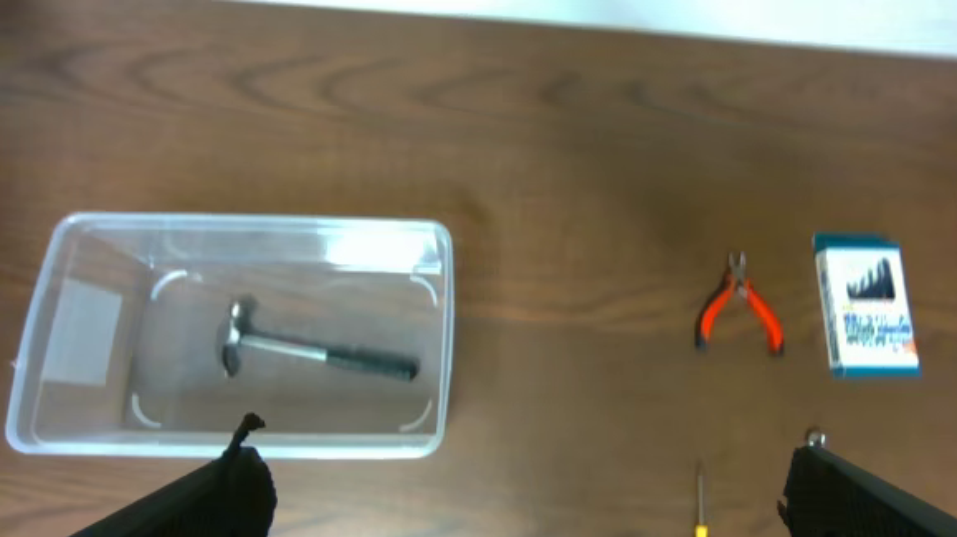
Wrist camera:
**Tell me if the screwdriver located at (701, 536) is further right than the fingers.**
Yes.

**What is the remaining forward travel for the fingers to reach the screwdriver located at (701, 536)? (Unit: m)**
0.268 metres.

